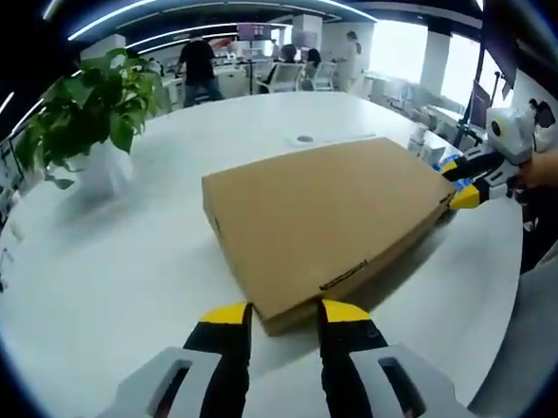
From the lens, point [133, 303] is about 6.9 inches away.
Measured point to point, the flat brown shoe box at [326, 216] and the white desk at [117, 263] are 11.2 inches apart.
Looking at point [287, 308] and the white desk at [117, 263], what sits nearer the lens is point [287, 308].
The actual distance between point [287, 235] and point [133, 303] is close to 8.3 inches.
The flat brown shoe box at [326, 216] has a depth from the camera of 6.0 inches.
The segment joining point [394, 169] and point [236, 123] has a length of 19.3 inches.
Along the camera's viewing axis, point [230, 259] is 5.3 inches out.
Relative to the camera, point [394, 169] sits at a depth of 8.3 inches.
